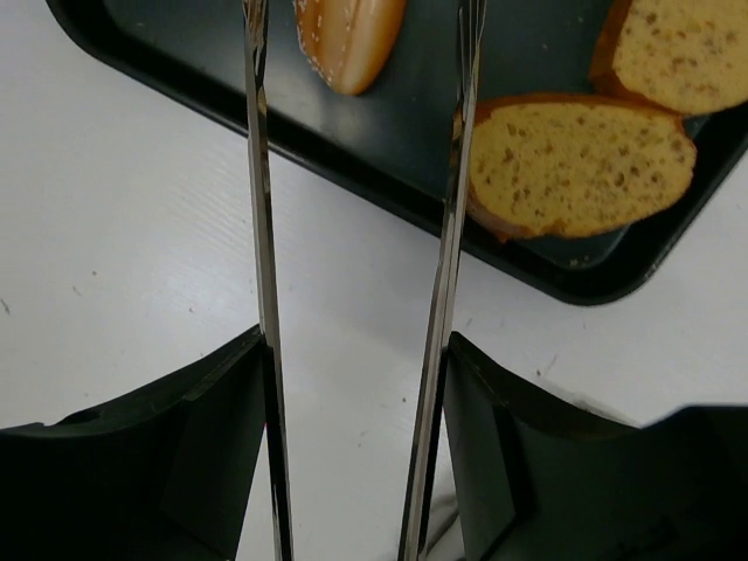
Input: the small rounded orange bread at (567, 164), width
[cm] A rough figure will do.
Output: Probably around 7 centimeters.
